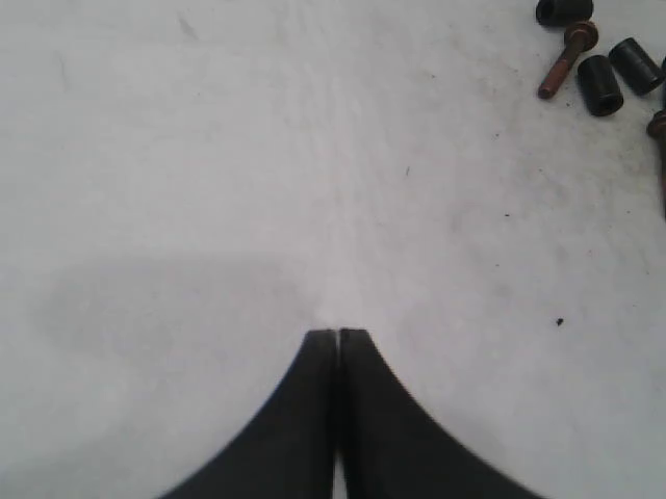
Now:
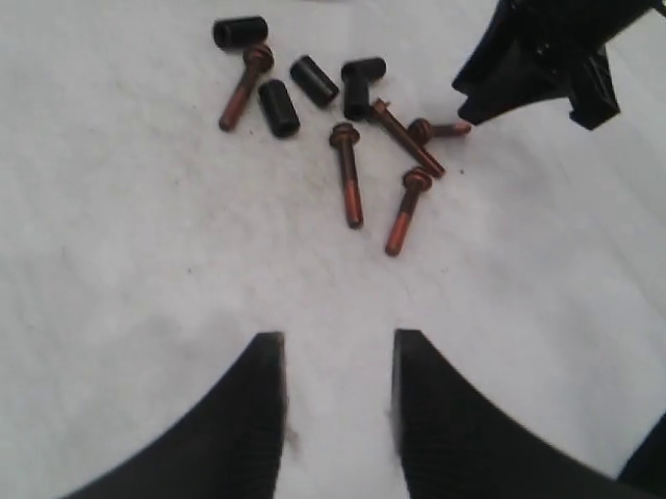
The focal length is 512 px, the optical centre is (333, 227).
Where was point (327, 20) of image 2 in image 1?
[646, 13]
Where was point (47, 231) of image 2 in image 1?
[392, 151]
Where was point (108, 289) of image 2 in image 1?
[436, 213]
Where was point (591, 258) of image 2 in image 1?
out of view
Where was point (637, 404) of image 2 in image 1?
out of view
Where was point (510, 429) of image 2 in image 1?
on the gripper
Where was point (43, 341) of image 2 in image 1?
[385, 240]
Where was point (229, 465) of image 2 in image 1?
on the gripper
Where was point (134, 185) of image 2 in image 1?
[461, 130]
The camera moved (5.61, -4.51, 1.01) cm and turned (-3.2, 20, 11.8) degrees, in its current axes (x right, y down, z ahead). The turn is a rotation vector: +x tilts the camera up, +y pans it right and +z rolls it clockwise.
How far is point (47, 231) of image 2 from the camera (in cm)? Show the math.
In image 1: (392, 151)
Lens distortion: small
Without the rotation = (392, 151) rotated by (3.2, -20, -11.8) degrees = (191, 127)
Parallax in x = 191 − 47 = 144 px
Pixels from centre = 191 − 333 = -142 px
Depth = (focal length × move right − pixels from centre × move ahead) ÷ parallax = (512 × 5.61 − (-142) × 1.01) ÷ 144 = (2872.32 − (-143.42)) ÷ 144 = 3015.74 ÷ 144 = 20.9 cm
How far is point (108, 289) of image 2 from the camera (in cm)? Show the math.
In image 1: (436, 213)
Lens distortion: small
Without the rotation = (436, 213) rotated by (3.2, -20, -11.8) degrees = (249, 182)
Parallax in x = 249 − 108 = 141 px
Pixels from centre = 249 − 333 = -84 px
Depth = (focal length × move right − pixels from centre × move ahead) ÷ parallax = (512 × 5.61 − (-84) × 1.01) ÷ 141 = (2872.32 − (-84.84)) ÷ 141 = 2957.16 ÷ 141 = 21.0 cm
